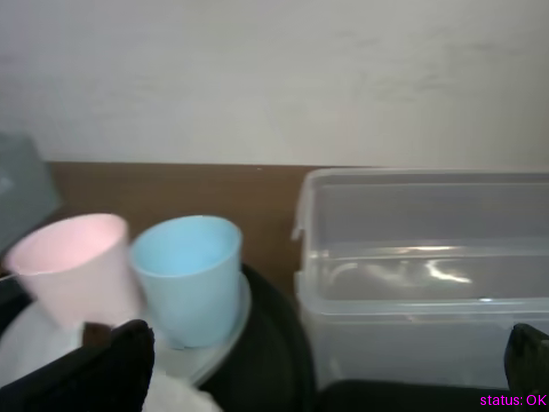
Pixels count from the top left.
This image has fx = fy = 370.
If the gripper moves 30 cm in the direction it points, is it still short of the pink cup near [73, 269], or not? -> Nope
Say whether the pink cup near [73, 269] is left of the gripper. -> Yep
